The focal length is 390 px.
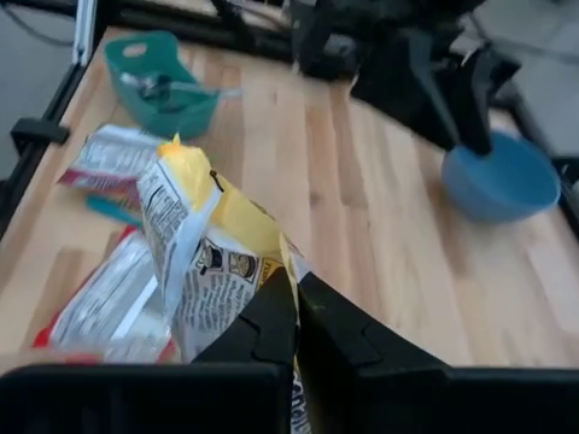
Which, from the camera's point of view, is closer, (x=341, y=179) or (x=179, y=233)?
(x=179, y=233)

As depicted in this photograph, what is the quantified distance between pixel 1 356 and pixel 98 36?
1.563 feet

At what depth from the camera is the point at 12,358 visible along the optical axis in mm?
308

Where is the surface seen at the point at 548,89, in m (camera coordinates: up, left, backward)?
(0.930, -1.883, -3.015)

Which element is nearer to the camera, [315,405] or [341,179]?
[315,405]

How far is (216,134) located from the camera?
20.79 inches

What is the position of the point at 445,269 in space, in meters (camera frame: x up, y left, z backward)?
(-0.065, -0.192, -0.500)

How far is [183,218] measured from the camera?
0.412 feet

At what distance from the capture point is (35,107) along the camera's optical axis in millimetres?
1537

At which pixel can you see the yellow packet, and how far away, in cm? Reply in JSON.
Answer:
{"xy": [215, 287], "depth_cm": 12.0}

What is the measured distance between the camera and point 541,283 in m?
0.529

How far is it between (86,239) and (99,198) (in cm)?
5.3

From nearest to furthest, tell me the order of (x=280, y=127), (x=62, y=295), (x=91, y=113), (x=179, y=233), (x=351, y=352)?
(x=351, y=352), (x=179, y=233), (x=62, y=295), (x=91, y=113), (x=280, y=127)

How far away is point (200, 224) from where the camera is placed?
12.2 cm

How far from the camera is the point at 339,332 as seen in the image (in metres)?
0.070

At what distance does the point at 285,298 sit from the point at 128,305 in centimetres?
28.3

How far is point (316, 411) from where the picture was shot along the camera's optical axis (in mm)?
79

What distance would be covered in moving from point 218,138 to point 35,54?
173.1 centimetres
